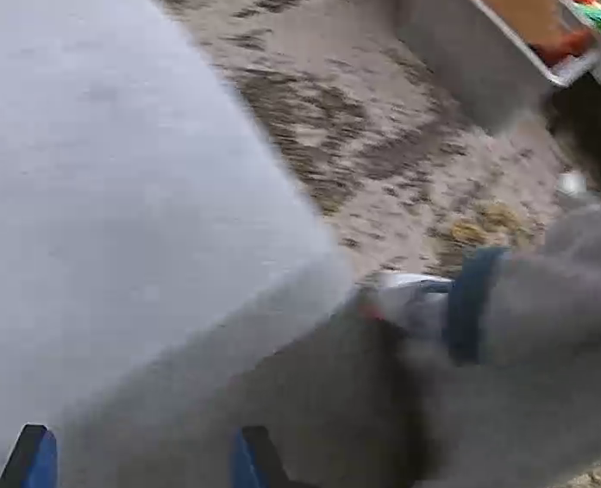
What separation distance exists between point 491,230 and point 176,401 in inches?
29.26

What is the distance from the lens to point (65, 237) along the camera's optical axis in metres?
0.242

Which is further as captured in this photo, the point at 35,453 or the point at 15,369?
the point at 15,369

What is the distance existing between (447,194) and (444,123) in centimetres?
14.7

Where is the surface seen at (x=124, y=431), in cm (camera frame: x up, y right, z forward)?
(-8.6, -7.8, 22.0)

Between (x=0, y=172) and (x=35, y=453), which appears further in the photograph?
(x=0, y=172)

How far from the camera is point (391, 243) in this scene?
0.800m

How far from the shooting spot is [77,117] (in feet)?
0.889

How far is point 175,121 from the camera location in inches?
11.72

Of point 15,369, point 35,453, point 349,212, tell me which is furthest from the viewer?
point 349,212

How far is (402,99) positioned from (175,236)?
2.464 feet

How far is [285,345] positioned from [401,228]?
22.74 inches

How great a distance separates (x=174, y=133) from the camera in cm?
29.3

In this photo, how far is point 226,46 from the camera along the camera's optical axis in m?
0.875

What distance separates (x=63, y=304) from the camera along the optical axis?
0.230 m

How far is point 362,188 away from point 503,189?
11.15 inches

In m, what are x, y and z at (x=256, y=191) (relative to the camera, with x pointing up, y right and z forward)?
(0.030, -0.025, 0.304)

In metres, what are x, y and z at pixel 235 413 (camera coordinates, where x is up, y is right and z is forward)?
(-0.080, -0.029, 0.242)

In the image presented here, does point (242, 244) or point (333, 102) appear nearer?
point (242, 244)

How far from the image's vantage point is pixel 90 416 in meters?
0.217

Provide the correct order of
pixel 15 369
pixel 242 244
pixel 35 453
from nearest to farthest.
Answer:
pixel 35 453
pixel 15 369
pixel 242 244

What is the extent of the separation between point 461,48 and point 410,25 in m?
0.121

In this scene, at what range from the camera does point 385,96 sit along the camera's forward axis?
914mm
